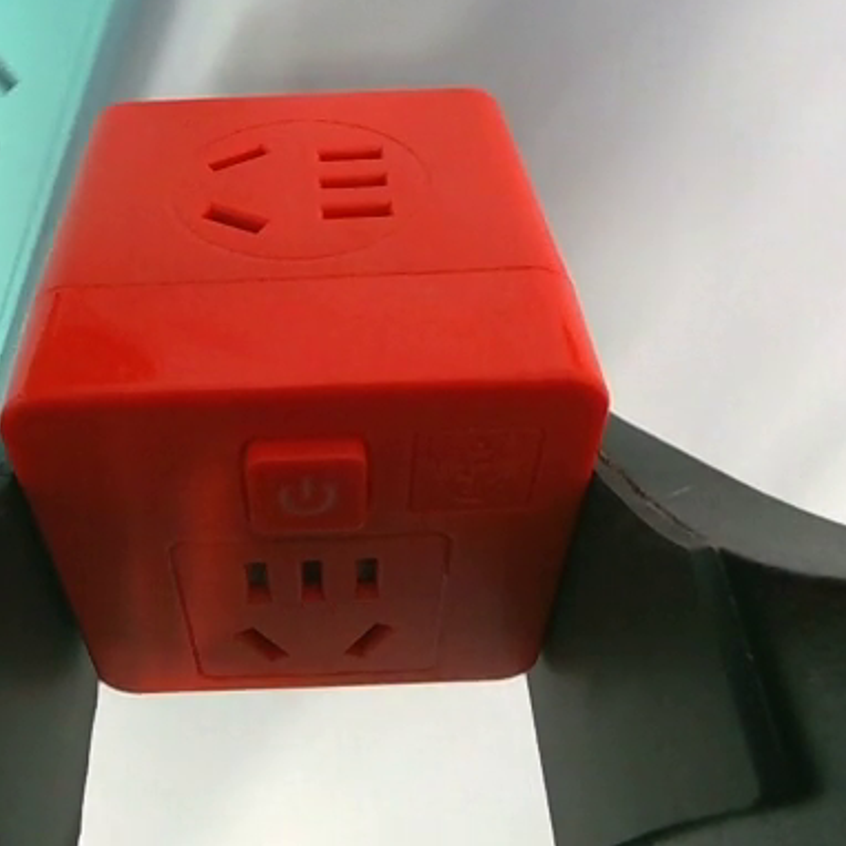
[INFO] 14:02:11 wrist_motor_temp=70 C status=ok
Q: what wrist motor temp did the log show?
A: The log shows a wrist motor temp of 70 C.
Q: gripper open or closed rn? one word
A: Open
Q: I'm about to grab the red socket cube at (302, 386). How wide is it, in meters? Digits only.
A: 0.058
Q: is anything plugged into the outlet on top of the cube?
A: No, the top outlet is empty.
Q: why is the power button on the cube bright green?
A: It isn't green, the power button is red like the rest of the cube.
